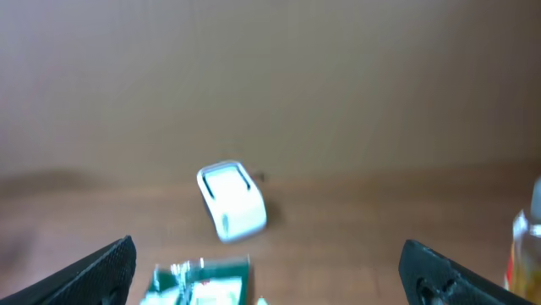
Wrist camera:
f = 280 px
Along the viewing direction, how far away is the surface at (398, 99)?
about 56.0 centimetres

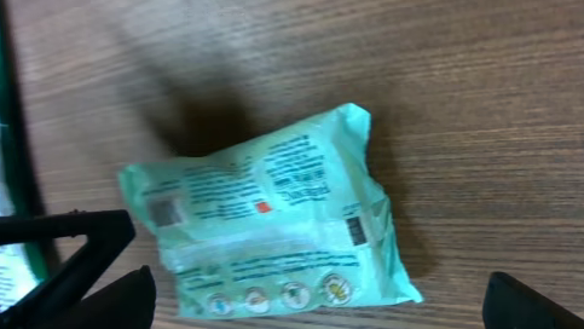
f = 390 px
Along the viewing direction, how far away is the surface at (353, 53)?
about 15.1 centimetres

